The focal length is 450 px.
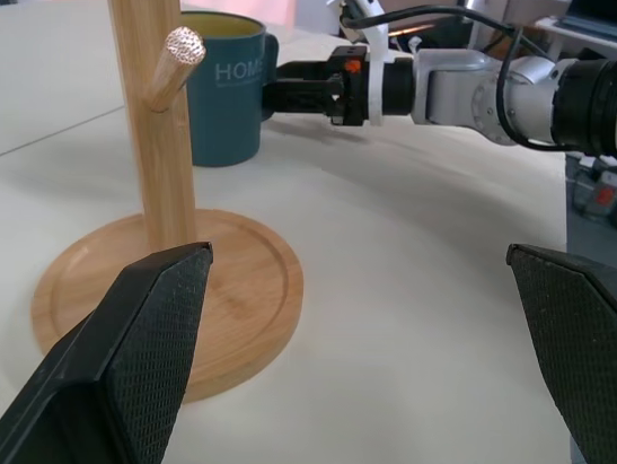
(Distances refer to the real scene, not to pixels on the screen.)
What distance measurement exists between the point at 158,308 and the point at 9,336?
0.157m

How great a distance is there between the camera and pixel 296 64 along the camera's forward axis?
14.02 inches

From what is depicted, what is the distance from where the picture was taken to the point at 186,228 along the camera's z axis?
0.615 ft

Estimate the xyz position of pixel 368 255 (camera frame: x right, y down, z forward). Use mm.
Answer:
(35, 14, 260)

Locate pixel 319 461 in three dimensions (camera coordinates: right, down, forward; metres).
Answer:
(0.004, 0.082, 0.160)

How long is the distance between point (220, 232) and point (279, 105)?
14.9 centimetres

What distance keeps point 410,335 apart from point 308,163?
0.580 ft

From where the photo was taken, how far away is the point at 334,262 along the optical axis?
0.251 meters

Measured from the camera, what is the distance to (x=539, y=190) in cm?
35.4

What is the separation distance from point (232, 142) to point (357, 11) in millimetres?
136

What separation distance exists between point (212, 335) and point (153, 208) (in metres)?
0.059

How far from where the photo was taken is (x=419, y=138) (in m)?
0.408

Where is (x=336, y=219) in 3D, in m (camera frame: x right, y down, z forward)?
(0.018, -0.008, 0.288)

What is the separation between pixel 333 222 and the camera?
0.284m

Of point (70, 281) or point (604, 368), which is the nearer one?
point (604, 368)

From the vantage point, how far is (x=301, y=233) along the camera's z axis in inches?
10.68

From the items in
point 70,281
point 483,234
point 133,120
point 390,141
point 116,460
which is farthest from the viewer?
point 390,141

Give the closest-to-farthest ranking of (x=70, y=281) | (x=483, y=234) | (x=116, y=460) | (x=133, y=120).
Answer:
(x=116, y=460), (x=133, y=120), (x=70, y=281), (x=483, y=234)

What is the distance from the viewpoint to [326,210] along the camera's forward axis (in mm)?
296

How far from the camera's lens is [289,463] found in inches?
6.23

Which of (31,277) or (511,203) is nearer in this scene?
(31,277)

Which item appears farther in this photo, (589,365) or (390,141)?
(390,141)

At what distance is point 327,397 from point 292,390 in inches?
0.57
